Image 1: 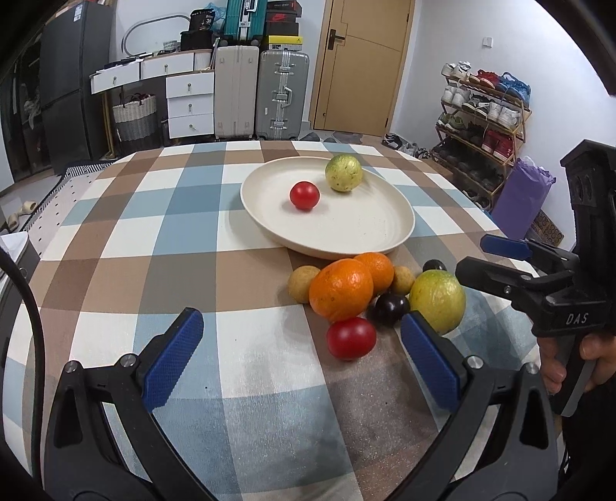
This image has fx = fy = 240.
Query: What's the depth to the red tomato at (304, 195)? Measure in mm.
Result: The camera is 295 millimetres from the red tomato at (304, 195).
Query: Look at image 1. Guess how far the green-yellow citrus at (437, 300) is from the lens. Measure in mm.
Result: Looks like 151 millimetres.
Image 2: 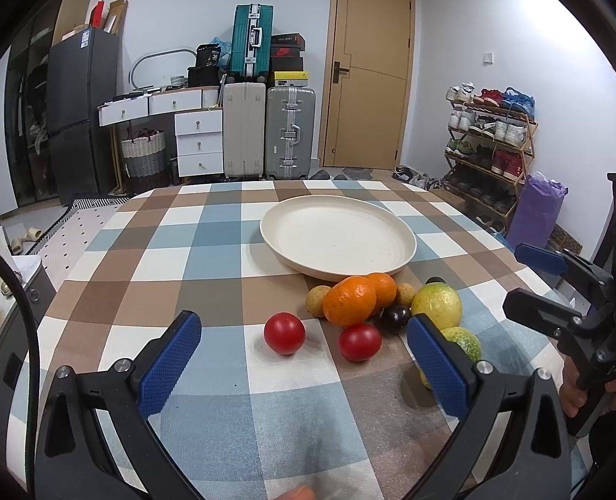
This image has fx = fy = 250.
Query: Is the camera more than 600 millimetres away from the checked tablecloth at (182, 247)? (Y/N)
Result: N
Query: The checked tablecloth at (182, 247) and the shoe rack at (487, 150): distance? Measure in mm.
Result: I get 2140 millimetres.
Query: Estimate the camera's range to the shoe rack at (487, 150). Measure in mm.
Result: 1481 millimetres.
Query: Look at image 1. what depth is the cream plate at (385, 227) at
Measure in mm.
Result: Roughly 299 millimetres.
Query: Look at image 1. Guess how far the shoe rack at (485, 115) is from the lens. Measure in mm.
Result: Depth: 1137 millimetres.
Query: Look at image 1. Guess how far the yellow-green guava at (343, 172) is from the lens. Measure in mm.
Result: It's 331 millimetres away.
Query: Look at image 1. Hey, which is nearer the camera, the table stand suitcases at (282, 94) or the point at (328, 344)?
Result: The point at (328, 344), I think.
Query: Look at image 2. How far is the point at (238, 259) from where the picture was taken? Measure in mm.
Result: About 327 millimetres.
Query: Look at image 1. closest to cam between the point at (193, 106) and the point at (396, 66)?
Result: The point at (193, 106) sits closer.
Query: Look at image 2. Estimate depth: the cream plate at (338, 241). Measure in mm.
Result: Maybe 371 millimetres.
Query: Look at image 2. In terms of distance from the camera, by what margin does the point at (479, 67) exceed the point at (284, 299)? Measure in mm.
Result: 1064 millimetres, approximately.
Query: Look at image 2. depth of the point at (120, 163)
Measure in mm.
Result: The depth is 1629 millimetres.
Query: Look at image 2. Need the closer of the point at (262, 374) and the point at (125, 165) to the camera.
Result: That's the point at (262, 374).
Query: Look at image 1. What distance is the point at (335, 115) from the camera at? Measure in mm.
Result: I'd estimate 2307 millimetres.
